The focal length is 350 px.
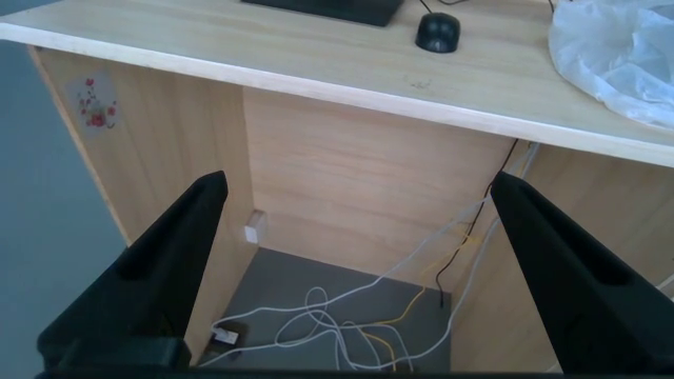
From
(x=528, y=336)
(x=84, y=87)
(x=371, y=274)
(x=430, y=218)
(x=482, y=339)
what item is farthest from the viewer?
(x=371, y=274)

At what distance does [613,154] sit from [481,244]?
72.1 centimetres

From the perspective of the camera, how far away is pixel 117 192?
61.8 centimetres

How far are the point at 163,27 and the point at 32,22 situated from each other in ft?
0.437

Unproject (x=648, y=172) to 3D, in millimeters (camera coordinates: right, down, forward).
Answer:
(433, -36, 452)

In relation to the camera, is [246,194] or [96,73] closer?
[96,73]

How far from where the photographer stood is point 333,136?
86.5cm

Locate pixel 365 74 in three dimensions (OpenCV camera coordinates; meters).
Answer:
(0.035, -0.123, 0.336)

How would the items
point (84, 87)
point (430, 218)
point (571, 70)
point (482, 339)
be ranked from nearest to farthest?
point (571, 70) → point (84, 87) → point (482, 339) → point (430, 218)

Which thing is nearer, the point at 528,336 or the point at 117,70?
the point at 117,70

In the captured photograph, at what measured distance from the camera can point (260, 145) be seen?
931 mm

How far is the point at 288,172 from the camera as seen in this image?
977 millimetres

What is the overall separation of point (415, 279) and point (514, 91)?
925mm

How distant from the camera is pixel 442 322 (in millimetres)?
1091

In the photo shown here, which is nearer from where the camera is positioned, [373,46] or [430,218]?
[373,46]

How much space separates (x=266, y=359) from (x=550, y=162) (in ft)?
2.964

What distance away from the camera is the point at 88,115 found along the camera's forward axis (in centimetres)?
50.7

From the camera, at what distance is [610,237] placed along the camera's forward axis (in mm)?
497

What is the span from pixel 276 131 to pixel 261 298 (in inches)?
22.17

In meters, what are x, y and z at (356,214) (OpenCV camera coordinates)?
(0.077, 0.049, 1.037)

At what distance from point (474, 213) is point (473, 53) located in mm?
612

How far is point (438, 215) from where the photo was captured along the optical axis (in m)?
0.969

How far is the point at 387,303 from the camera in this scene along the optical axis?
1127mm
